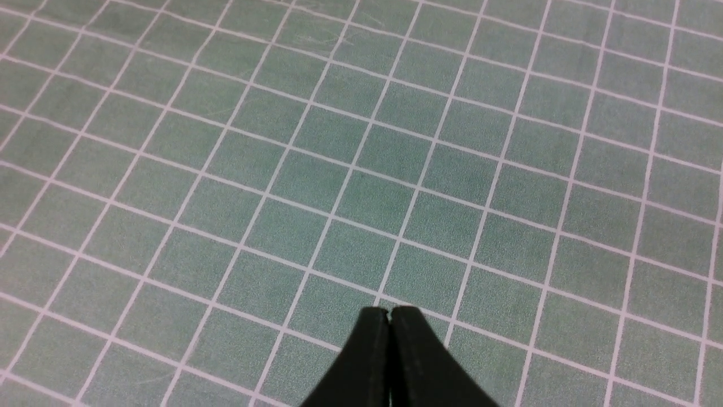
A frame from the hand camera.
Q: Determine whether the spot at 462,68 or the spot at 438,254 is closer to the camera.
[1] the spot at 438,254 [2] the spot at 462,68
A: 1
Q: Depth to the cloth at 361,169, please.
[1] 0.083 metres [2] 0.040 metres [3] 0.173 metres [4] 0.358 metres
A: 4
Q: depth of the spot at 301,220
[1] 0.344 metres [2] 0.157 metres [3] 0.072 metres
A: 1
